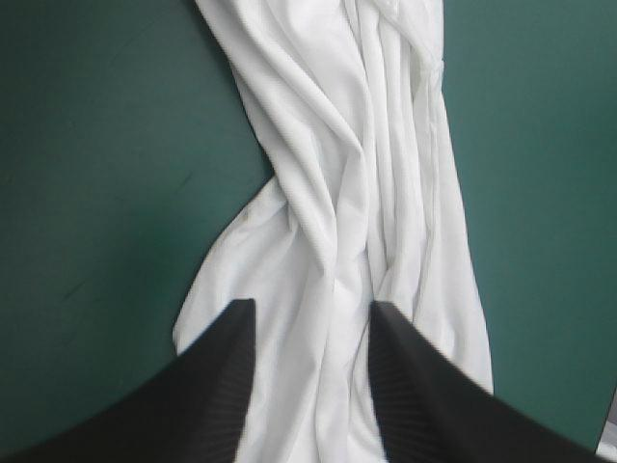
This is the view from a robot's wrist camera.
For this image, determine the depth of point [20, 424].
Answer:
approx. 25.5 centimeters
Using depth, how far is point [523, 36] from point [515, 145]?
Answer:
approx. 8.2 centimeters
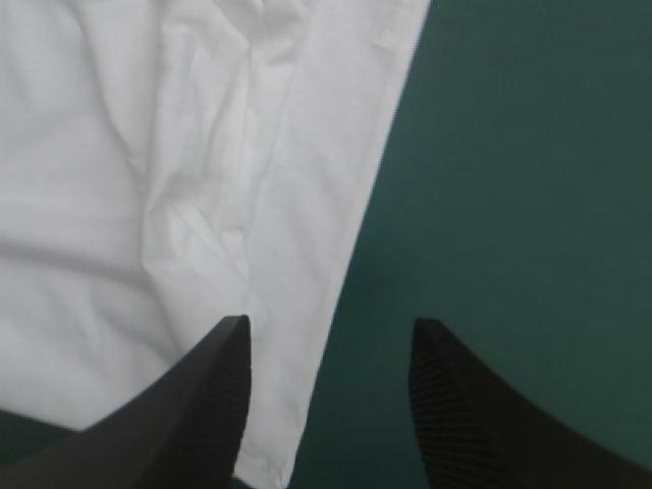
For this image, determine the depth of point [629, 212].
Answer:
approx. 26.0 centimeters
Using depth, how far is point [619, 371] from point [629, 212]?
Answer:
approx. 8.2 centimeters
